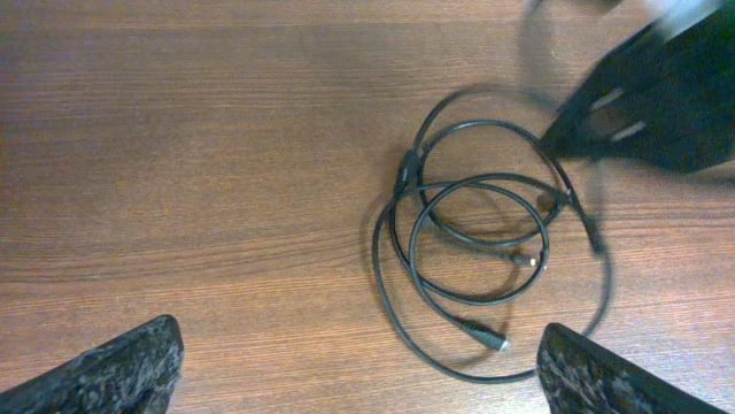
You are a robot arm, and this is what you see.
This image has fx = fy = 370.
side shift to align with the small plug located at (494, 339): right 0.11 m
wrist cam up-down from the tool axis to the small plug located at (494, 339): down 0.18 m
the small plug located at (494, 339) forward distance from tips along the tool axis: 0.18 m
